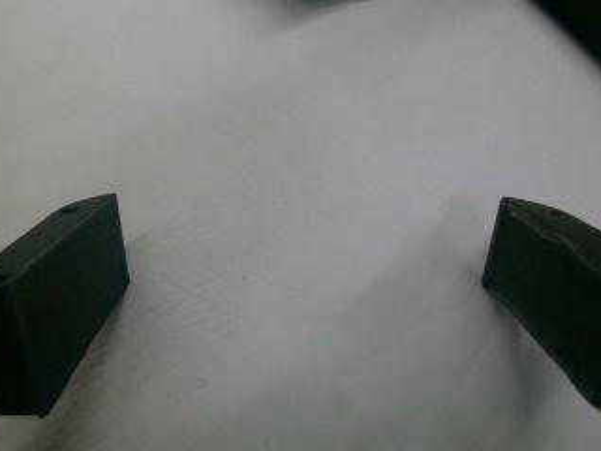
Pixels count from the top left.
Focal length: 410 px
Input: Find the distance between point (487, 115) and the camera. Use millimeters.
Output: 126 mm
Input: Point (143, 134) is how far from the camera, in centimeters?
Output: 11.4 cm
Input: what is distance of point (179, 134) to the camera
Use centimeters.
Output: 11.5 cm
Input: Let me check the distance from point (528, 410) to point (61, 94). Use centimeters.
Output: 14.7 cm
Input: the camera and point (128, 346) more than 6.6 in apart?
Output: no
